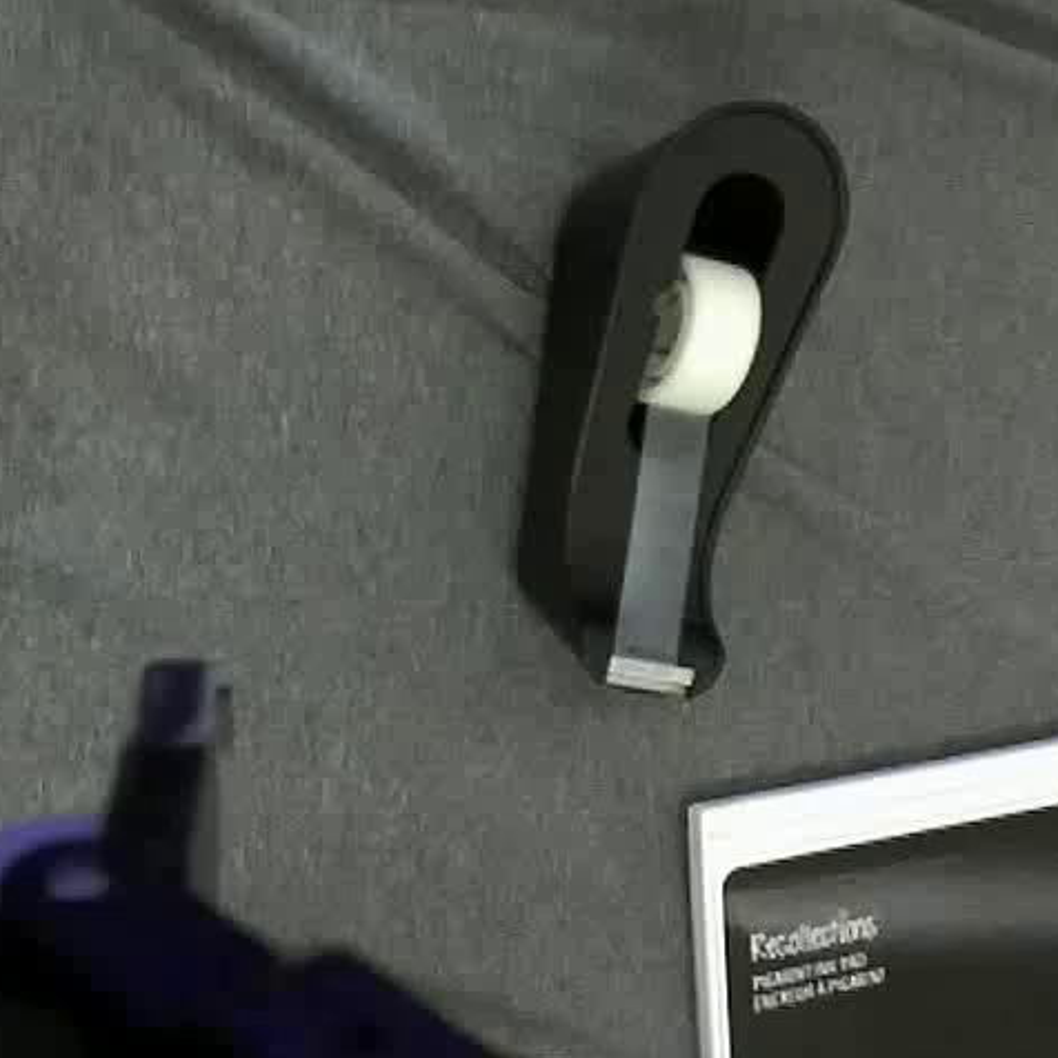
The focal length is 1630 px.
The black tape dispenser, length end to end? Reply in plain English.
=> At full length, the black tape dispenser measures close to 16.5 cm.
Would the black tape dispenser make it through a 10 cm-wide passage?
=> yes
